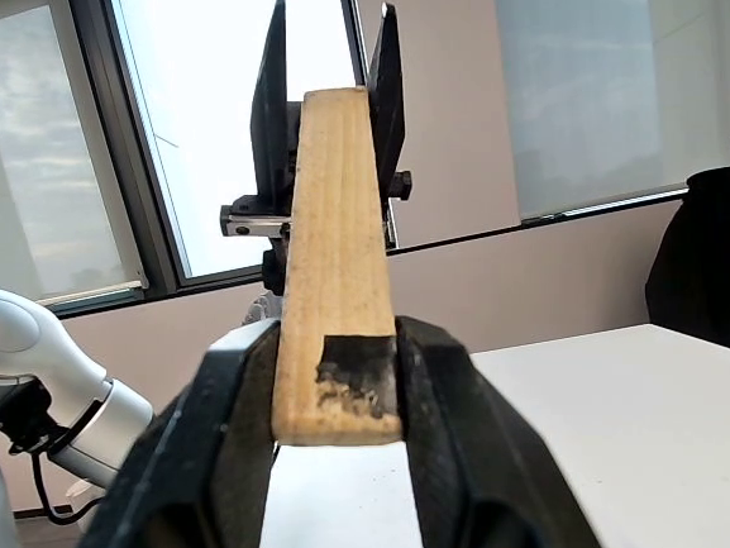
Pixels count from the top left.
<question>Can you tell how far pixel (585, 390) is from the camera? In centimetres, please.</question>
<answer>60.0 centimetres.</answer>
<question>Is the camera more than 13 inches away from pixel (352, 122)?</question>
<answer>Nope.</answer>
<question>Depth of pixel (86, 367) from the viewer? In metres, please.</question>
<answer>0.304 metres.</answer>
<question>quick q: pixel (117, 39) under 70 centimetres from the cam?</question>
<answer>Nope.</answer>
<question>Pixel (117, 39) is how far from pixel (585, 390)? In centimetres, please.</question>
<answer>187.5 centimetres.</answer>
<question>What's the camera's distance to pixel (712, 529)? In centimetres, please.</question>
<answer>31.5 centimetres.</answer>
